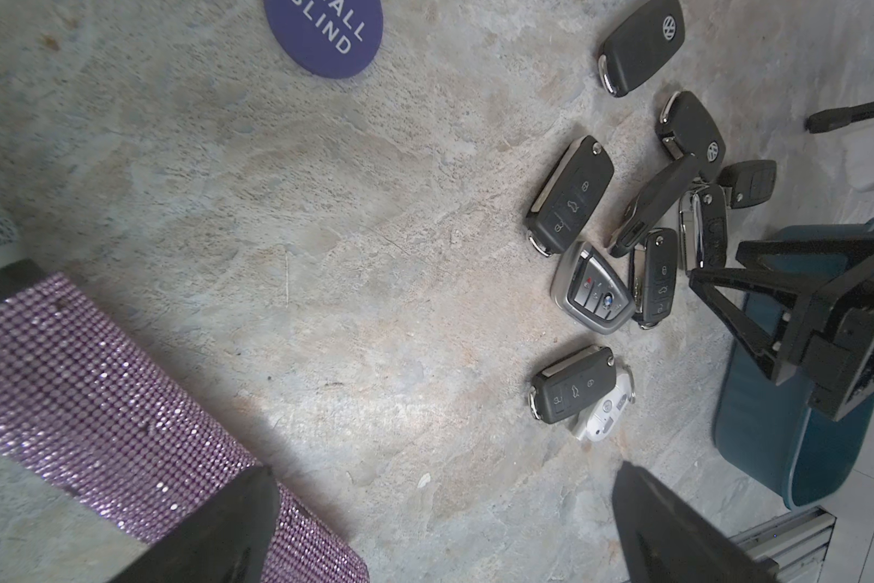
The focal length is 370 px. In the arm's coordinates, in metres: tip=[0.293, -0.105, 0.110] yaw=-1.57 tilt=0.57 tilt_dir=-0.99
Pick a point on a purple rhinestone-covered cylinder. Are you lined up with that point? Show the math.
Purple rhinestone-covered cylinder: pixel (48, 384)
Spot straight below the gripper: (354, 348)
Offset right in the image ~ -0.094 m
Offset up in the image ~ 0.019 m (measured parallel to the ground, though from here the point appears below the landing spot)
Image right, in the arm's axes = (cos(yaw), sin(yaw)) = (cos(-1.57), sin(-1.57)) = (0.001, -1.000)
Image up, in the arm's axes = (-sin(yaw), cos(yaw)) = (1.000, 0.001)
Move = offset right * image right + offset up * image up = -0.094 * (0.001, -1.000) + 0.019 * (1.000, 0.001) = (0.019, 0.094) m
Goal = tip + move = (0.293, -0.105) + (0.019, 0.094) = (0.312, -0.011) m
Distance to move = sqrt(0.019**2 + 0.094**2) = 0.096 m
Lined up (within 0.02 m)? 0.096 >= 0.02, so no
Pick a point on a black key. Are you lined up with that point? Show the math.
Black key: pixel (637, 49)
Spot straight below the gripper: (354, 348)
Offset right in the image ~ 0.163 m
Offset up in the image ~ 0.148 m
Image right, in the arm's axes = (cos(yaw), sin(yaw)) = (cos(-1.57), sin(-1.57)) = (0.001, -1.000)
Image up, in the arm's axes = (-sin(yaw), cos(yaw)) = (1.000, 0.001)
Move = offset right * image right + offset up * image up = 0.163 * (0.001, -1.000) + 0.148 * (1.000, 0.001) = (0.148, -0.163) m
Goal = tip + move = (0.293, -0.105) + (0.148, -0.163) = (0.441, -0.268) m
Distance to move = sqrt(0.148**2 + (-0.163)**2) = 0.220 m
Lined up (within 0.02 m)? 0.220 >= 0.02, so no
